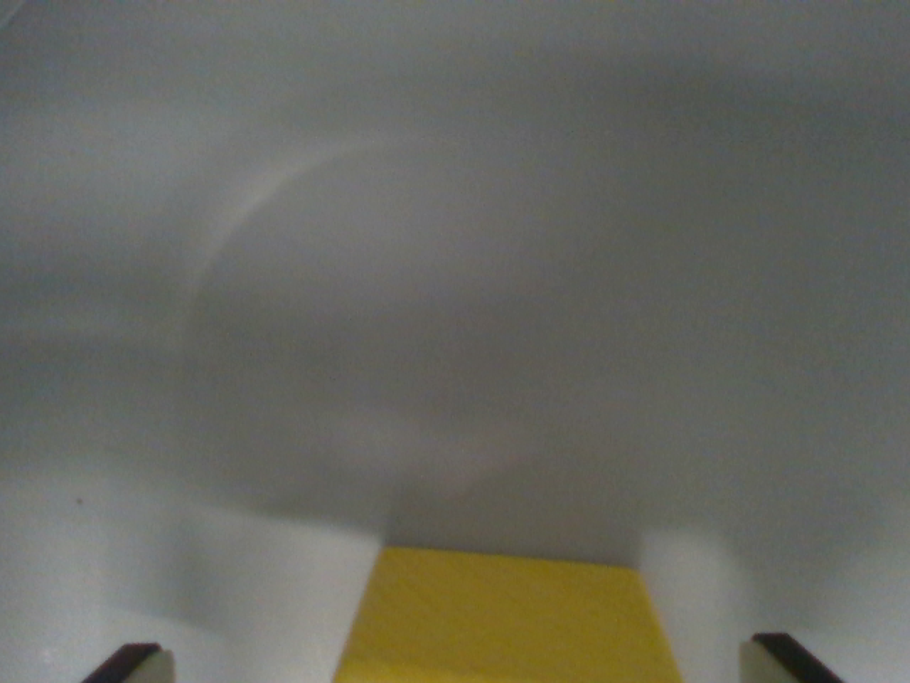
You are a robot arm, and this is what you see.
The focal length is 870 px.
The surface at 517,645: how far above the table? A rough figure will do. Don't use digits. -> Three centimetres
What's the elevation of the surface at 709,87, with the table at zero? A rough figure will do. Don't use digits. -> Zero centimetres
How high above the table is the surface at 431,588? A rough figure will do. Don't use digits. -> Two centimetres
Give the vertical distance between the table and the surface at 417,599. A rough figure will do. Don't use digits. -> Two centimetres
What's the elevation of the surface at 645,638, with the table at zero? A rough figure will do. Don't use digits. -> Three centimetres
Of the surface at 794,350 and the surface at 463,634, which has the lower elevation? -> The surface at 794,350
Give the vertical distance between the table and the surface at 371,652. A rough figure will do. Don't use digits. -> Four centimetres
